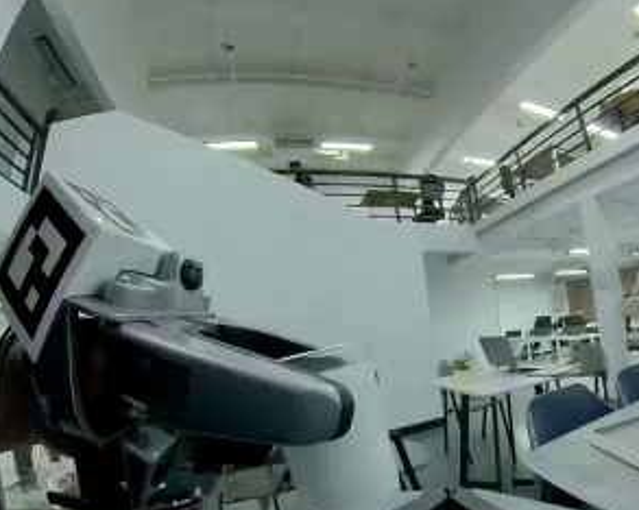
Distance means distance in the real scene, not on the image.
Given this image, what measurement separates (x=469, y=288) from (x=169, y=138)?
4.856 m

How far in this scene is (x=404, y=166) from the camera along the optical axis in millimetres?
7002

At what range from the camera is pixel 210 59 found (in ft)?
17.147

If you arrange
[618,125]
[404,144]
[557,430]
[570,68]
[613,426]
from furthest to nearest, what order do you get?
[404,144] → [570,68] → [618,125] → [557,430] → [613,426]

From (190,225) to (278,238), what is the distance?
2.205ft

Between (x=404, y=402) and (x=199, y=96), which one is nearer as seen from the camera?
(x=404, y=402)

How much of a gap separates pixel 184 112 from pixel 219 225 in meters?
4.659

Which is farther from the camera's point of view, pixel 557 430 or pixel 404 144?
pixel 404 144

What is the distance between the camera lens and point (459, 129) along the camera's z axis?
5.623 m

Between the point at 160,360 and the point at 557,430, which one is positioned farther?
the point at 557,430

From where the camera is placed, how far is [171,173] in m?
2.658

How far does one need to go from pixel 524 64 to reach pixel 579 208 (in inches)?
93.88

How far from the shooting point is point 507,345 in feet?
5.343

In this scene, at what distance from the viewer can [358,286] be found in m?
3.040

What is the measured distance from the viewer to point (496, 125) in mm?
5473

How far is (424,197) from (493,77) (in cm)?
222.9

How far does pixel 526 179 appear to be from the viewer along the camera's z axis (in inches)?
164.23

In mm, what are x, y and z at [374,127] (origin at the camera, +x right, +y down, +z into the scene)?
(985, -2619, 6752)

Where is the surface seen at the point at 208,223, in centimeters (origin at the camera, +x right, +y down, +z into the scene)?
(-82.7, -24.3, 261.7)

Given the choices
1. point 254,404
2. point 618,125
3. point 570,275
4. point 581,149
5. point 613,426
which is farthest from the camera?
point 570,275

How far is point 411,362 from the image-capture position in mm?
2986

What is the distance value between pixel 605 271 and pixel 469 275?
2898 millimetres

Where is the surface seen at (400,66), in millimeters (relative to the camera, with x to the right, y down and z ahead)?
(1137, -3220, 5328)
